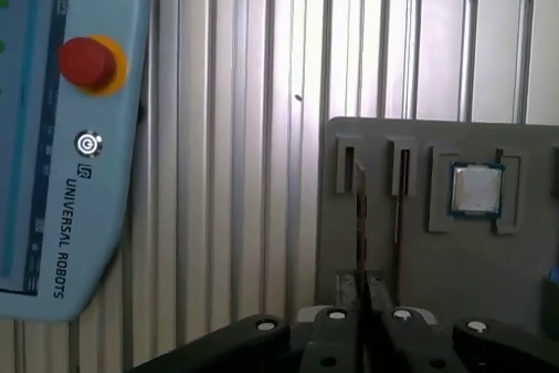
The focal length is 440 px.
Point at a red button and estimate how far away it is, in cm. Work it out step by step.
Position in the image: (87, 63)
Opposite edges: (86, 38), (86, 86)
Size in the image = 86 - 38 = 48 px
Physical size: about 2.8 cm
Depth = focal length * physical size / size in the image = 440 * 2.8 / 48 = 25.7 cm
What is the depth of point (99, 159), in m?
0.276
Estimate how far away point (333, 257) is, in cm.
30.7
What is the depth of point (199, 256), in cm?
31.4
